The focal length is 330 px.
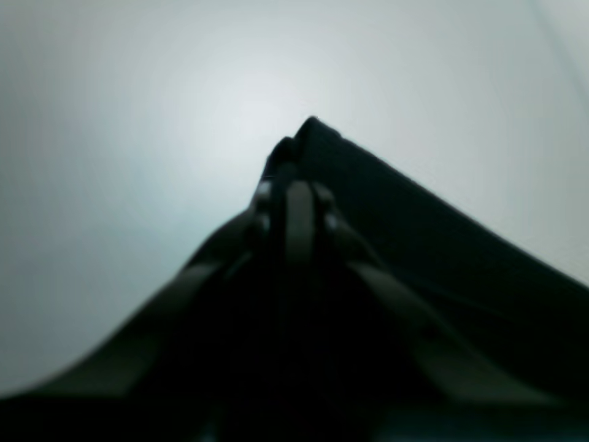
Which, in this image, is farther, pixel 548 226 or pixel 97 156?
pixel 548 226

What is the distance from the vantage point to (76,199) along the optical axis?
149mm

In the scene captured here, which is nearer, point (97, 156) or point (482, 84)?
point (97, 156)

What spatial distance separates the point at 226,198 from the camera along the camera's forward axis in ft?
0.558

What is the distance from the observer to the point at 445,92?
22.4 cm

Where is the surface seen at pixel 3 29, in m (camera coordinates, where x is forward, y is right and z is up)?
(0.150, -0.136, 0.090)

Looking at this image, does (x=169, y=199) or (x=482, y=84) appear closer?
(x=169, y=199)

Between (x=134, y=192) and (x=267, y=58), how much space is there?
0.342ft

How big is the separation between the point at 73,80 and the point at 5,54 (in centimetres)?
3.0

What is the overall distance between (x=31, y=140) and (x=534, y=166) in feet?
0.992

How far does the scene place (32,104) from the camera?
15.0 centimetres

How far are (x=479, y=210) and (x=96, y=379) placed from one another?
22.7 centimetres

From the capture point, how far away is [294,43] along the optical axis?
195 millimetres

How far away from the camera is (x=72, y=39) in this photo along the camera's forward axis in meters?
0.159

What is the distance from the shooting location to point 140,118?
164 mm

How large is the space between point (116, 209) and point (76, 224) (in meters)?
0.018

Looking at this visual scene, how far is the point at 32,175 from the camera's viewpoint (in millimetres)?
145

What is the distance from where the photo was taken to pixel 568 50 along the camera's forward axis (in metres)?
0.264

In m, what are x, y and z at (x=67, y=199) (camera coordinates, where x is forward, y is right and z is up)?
(0.147, -0.103, 0.010)

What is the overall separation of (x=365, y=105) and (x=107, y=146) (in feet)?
0.476

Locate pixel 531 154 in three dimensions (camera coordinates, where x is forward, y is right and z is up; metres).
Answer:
(0.239, 0.167, 0.047)
